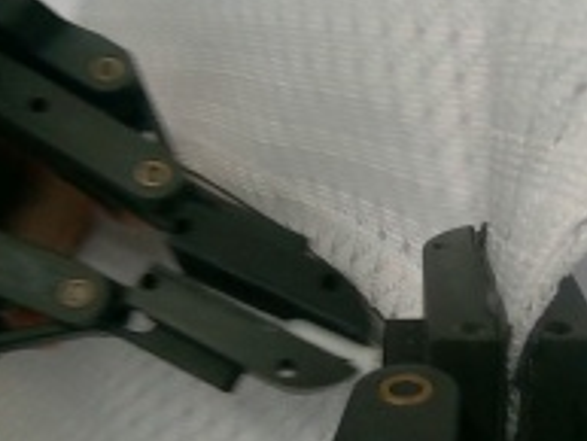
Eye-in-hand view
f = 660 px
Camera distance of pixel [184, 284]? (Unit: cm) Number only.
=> 12.1
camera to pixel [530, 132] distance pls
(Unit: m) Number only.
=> 0.120
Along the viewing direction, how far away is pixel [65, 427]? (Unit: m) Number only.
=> 0.185
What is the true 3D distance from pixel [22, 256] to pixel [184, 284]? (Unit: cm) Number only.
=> 2.5
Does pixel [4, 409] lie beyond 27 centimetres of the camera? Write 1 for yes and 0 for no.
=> 0
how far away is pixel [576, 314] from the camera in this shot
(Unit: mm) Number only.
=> 75
